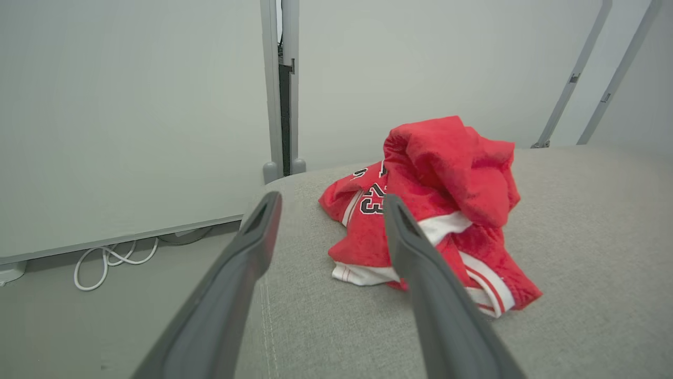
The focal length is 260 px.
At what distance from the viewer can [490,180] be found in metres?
0.217

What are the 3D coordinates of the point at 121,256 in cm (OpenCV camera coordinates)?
(-58.0, 18.4, 68.3)

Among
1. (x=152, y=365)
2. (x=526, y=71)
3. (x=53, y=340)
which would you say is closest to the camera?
(x=152, y=365)

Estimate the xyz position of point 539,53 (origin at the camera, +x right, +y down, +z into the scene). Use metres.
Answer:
(0.666, -0.435, 0.792)

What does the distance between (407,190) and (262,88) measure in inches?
18.91

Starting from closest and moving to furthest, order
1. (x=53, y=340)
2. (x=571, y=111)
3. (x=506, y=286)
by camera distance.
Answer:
(x=506, y=286) < (x=53, y=340) < (x=571, y=111)

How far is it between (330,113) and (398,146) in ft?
1.450

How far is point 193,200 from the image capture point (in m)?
0.669

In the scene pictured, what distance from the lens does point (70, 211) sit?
569 mm

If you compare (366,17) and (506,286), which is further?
(366,17)

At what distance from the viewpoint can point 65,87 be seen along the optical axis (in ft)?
1.478

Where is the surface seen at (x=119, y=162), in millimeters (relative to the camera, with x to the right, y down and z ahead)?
(-475, -57, 554)

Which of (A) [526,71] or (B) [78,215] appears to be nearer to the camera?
(B) [78,215]

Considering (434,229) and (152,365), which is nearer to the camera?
(152,365)

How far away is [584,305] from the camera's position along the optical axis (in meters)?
0.232

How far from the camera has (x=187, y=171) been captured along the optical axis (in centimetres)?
62.2

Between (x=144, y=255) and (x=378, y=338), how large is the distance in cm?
75.0

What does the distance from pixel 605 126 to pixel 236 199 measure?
1285mm

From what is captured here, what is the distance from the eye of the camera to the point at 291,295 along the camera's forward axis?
248 mm

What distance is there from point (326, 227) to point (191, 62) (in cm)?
45.2

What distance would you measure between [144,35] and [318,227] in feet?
1.599

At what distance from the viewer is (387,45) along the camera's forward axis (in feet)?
2.035

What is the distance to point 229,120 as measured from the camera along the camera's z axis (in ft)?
1.942
